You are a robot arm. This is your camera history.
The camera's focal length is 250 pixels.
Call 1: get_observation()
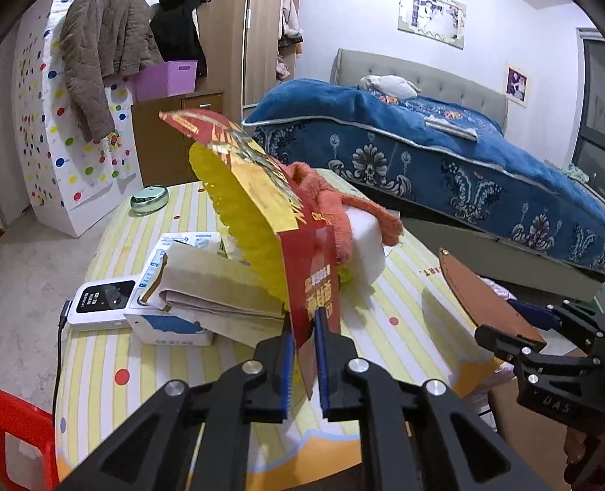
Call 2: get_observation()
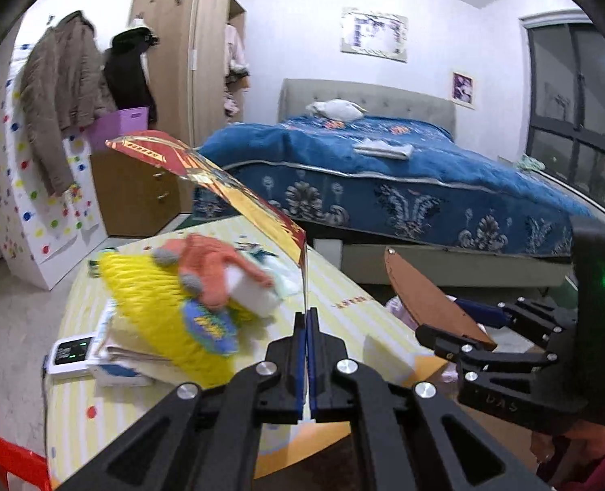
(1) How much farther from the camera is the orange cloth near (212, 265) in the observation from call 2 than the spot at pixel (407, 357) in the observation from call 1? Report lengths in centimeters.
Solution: 5.0
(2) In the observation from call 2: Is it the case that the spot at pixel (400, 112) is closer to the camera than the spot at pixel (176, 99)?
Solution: no
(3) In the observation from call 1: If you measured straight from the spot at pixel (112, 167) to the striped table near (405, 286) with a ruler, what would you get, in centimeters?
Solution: 160.0
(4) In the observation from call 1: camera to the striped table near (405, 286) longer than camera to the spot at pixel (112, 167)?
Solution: no
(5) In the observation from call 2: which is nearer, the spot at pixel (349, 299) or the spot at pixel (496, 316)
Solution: spot at pixel (496, 316)
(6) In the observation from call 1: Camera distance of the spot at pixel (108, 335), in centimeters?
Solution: 16.3
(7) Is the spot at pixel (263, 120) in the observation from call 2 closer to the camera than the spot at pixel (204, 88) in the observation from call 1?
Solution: no
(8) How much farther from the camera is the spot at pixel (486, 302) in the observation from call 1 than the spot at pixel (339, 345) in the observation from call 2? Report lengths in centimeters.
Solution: 7.4
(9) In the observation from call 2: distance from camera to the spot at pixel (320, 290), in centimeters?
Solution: 33.3
